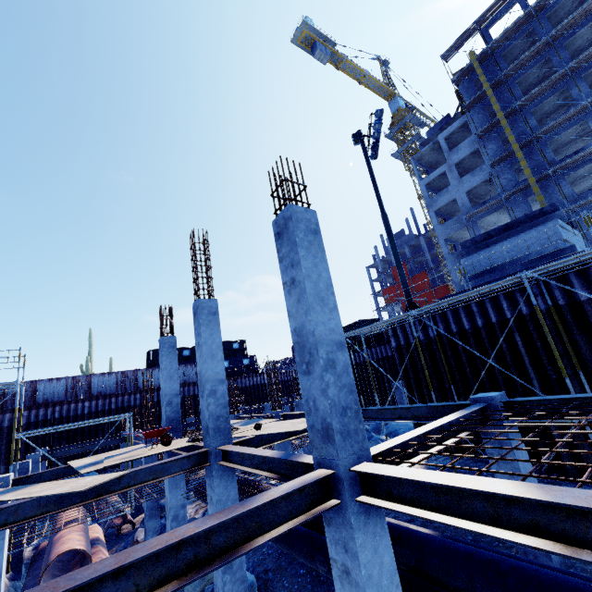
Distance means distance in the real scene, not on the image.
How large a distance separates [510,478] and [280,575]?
7366mm

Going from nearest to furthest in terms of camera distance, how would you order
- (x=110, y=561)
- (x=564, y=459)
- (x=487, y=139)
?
(x=110, y=561) < (x=564, y=459) < (x=487, y=139)

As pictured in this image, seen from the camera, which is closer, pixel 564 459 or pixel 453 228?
pixel 564 459

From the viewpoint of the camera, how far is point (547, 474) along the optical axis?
30.9 feet

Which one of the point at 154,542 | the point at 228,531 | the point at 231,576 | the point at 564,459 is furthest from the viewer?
the point at 564,459

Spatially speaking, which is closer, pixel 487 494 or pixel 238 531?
pixel 487 494

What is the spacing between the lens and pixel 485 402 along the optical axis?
278 inches

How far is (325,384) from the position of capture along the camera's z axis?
13.9 feet

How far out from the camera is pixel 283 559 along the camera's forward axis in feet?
31.7

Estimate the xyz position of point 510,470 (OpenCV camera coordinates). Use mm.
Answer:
(4781, 3893, 6609)

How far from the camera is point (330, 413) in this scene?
4117 millimetres

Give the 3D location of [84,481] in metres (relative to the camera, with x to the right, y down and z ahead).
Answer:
(-4.57, 4.01, 6.41)

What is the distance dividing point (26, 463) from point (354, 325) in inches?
938

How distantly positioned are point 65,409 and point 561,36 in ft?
184

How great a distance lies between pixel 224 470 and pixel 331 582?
4491mm

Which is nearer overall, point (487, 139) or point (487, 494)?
point (487, 494)

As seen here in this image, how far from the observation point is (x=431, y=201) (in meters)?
38.1

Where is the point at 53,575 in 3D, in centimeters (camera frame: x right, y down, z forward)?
(-809, 933, 987)

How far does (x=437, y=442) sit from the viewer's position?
18.5 ft

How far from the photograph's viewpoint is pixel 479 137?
1302 inches

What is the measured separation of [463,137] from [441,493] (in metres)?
46.4

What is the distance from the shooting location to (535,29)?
2970 centimetres

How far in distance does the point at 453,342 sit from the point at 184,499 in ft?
40.0
